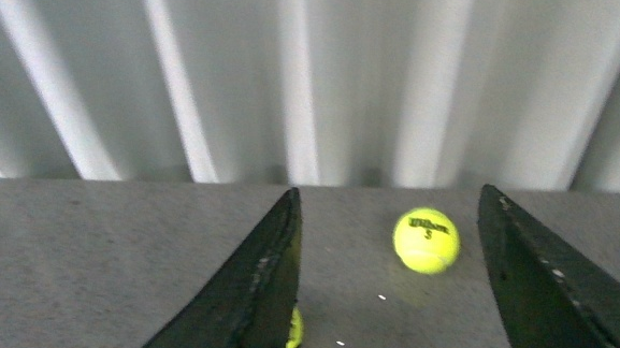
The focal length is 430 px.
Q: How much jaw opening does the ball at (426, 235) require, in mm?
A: Roughly 72 mm
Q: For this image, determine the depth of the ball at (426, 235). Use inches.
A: Roughly 18.0 in
